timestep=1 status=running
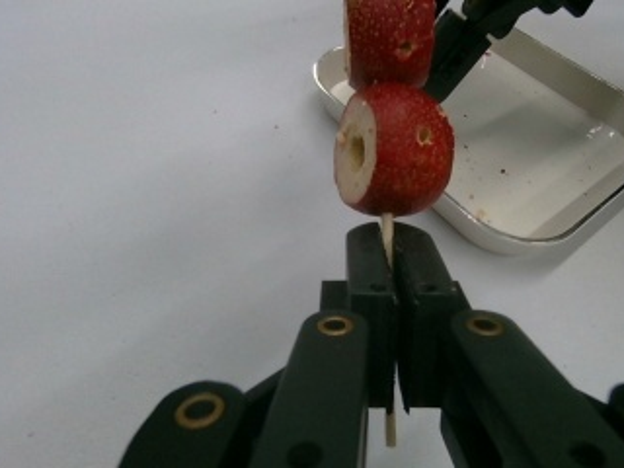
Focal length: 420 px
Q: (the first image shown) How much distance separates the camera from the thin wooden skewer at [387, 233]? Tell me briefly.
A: Close to 0.093 metres.
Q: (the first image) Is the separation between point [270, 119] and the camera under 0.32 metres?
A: yes
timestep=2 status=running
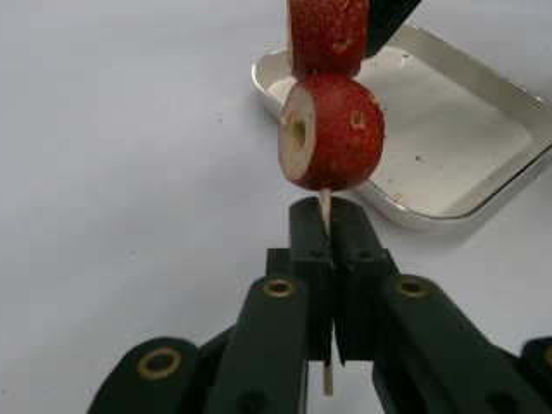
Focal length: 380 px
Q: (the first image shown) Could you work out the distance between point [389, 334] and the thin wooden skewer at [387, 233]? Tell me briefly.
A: Best guess: 0.025 metres.
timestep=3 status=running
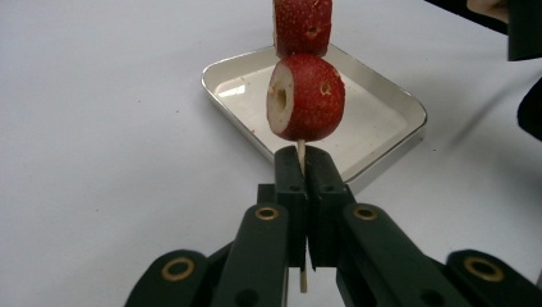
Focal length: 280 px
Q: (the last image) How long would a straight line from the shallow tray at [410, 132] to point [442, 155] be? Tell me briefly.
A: Estimated: 0.042 metres.
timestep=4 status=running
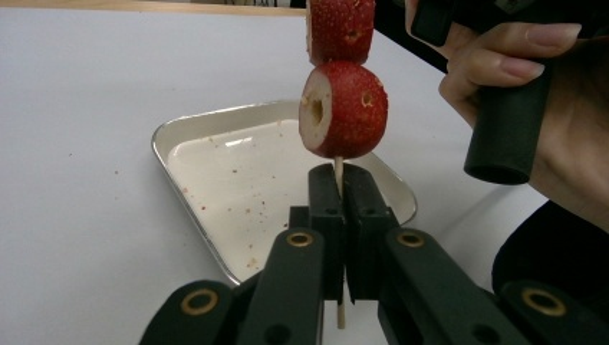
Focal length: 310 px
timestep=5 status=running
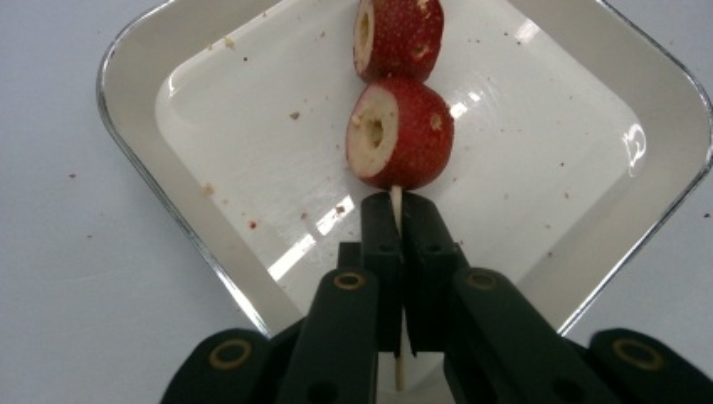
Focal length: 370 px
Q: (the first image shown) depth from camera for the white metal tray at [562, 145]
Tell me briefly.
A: About 0.218 metres.
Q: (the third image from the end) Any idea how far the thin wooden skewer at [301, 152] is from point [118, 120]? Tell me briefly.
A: The distance is about 0.166 metres.
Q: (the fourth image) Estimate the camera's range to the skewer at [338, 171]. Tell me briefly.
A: Somewhere near 0.095 metres.
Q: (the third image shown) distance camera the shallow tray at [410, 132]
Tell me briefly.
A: Maybe 0.211 metres.
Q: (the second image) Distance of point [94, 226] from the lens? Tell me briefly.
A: The depth is 0.165 metres.
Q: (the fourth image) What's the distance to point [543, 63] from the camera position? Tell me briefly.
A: Looks like 0.123 metres.
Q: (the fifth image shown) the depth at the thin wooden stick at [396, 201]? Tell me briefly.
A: Close to 0.094 metres.
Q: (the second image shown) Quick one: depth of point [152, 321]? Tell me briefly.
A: The depth is 0.142 metres.
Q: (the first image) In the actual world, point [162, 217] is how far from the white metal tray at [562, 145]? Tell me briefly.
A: Roughly 0.203 metres.
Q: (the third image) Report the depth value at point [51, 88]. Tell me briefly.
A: Roughly 0.217 metres.
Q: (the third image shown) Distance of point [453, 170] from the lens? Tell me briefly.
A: Point [453, 170] sits about 0.217 metres away.
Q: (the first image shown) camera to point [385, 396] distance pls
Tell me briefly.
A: The camera is 0.076 metres from point [385, 396].
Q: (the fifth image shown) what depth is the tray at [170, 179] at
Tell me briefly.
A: Somewhere near 0.110 metres.
